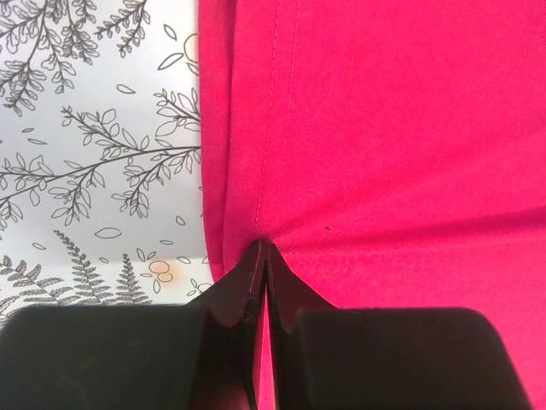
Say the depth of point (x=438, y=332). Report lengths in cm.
Close to 3.2 centimetres.
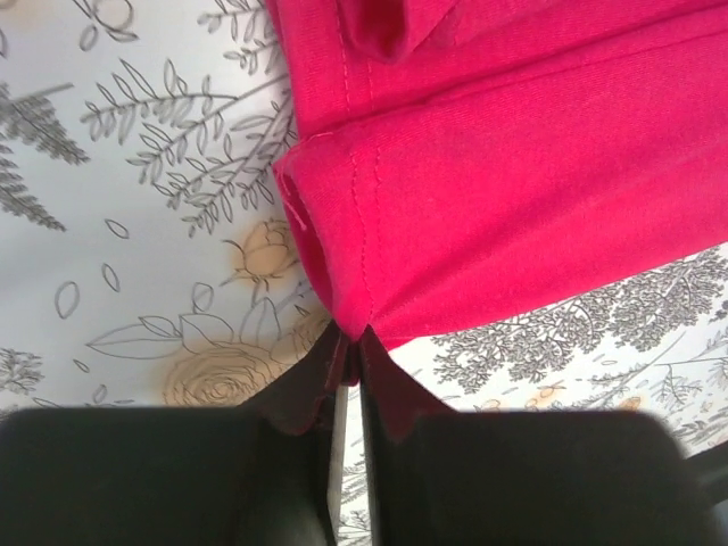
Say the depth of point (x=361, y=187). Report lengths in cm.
Close to 11.5 centimetres.
